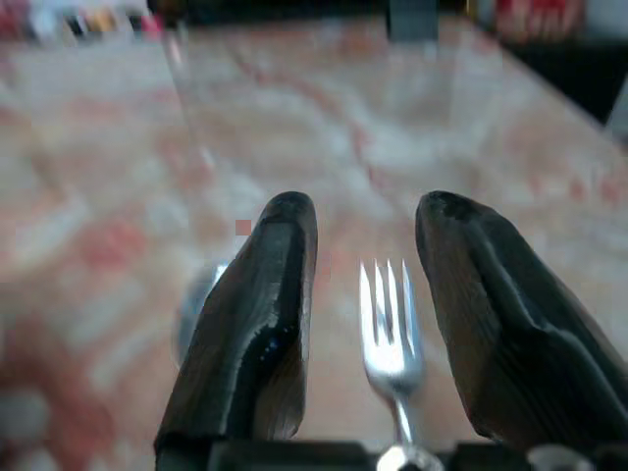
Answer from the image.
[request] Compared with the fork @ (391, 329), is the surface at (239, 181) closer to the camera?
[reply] No.
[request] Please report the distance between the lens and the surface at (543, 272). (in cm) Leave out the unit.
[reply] 6
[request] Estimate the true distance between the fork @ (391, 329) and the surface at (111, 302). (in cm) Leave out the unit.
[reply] 14
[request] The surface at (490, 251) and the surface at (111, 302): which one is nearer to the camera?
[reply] surface at (490, 251)
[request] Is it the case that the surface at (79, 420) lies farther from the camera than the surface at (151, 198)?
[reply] No.
